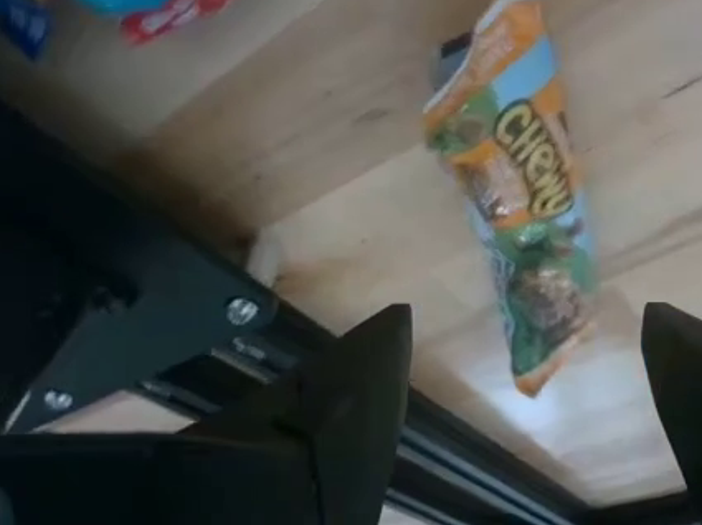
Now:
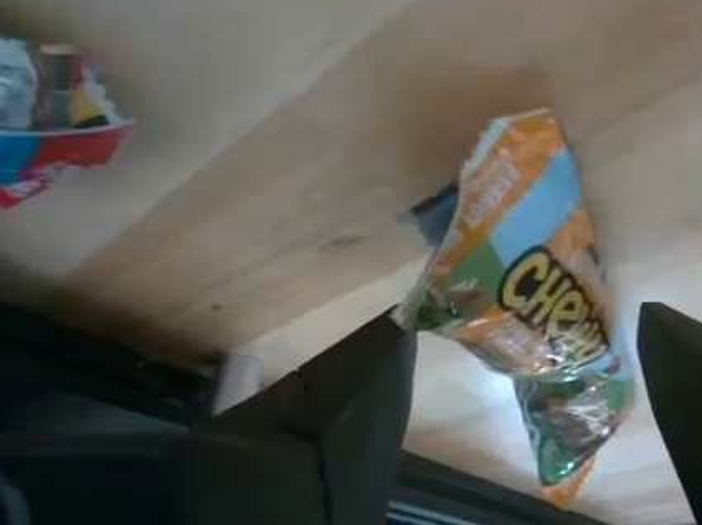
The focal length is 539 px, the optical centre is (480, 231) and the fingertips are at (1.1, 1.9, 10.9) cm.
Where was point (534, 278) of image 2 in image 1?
[520, 123]
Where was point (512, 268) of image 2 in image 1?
[505, 111]
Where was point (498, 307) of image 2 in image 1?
[492, 140]
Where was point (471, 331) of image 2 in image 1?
[472, 156]
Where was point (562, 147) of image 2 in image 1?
[544, 34]
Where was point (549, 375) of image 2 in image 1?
[524, 230]
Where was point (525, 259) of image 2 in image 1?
[514, 107]
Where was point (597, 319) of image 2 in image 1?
[564, 175]
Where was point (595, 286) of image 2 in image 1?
[564, 149]
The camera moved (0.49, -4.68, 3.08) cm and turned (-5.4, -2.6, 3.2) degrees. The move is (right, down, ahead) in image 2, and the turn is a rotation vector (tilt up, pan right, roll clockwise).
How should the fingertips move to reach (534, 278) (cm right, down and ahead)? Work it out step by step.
Same point in image 1: (520, 123)
Lens distortion: small
With the camera's turn undone = (520, 123) rotated by (5.4, 2.6, -3.2) degrees = (538, 66)
Shift in y = 66 - 278 = -212 px
Pixels from centre = 66 - 231 = -165 px
Depth = (focal length * move down - pixels from centre * move ahead) / shift = (539 * (-4.68) - (-165) * 3.08) / (-212) = (-2522.52 - (-508.2)) / (-212) = -2014.32 / (-212) = 9.5 cm
Right of the camera = (x - centre x) * depth / focal length = (534 - 480) * 9.5 / 539 = 1.0 cm
Down from the camera = (y - centre y) * depth / focal length = (278 - 231) * 9.5 / 539 = 0.8 cm
Offset = (right, down, depth) - fingertips = (1.0, 0.8, 9.5) - (1.1, 1.9, 10.9) = (-0.1, -1.1, -1.4) cm
If I closed now, would that point be between the fingertips? maybe
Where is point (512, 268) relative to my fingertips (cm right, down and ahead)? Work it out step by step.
Same point in image 1: (505, 111)
Lens distortion: small
With the camera's turn undone = (505, 111) rotated by (5.4, 2.6, -3.2) degrees = (522, 54)
Shift in y = 54 - 268 = -214 px
Pixels from centre = 54 - 231 = -177 px
Depth = (focal length * move down - pixels from centre * move ahead) / shift = (539 * (-4.68) - (-177) * 3.08) / (-214) = (-2522.52 - (-545.16)) / (-214) = -1977.36 / (-214) = 9.2 cm
Right of the camera = (x - centre x) * depth / focal length = (512 - 480) * 9.2 / 539 = 0.5 cm
Down from the camera = (y - centre y) * depth / focal length = (268 - 231) * 9.2 / 539 = 0.6 cm
Offset = (right, down, depth) - fingertips = (0.5, 0.6, 9.2) - (1.1, 1.9, 10.9) = (-0.6, -1.3, -1.7) cm
If I closed now, would that point be between the fingertips? maybe
